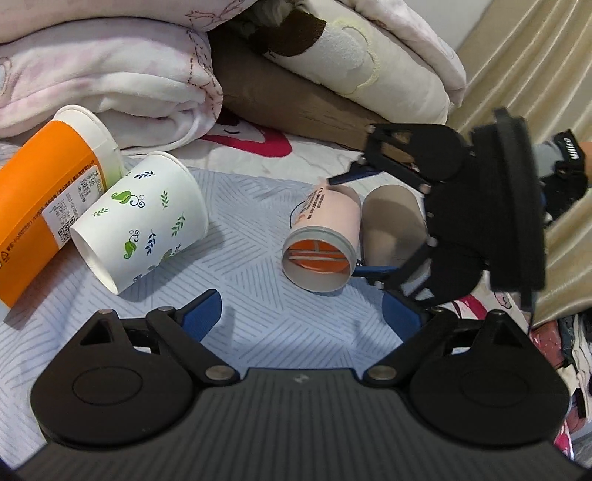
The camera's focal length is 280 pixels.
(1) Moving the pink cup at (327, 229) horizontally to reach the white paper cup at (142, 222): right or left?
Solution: left
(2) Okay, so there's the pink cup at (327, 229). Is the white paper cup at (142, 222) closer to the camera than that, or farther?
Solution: closer
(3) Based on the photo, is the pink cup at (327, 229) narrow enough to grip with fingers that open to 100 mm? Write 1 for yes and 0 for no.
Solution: 1
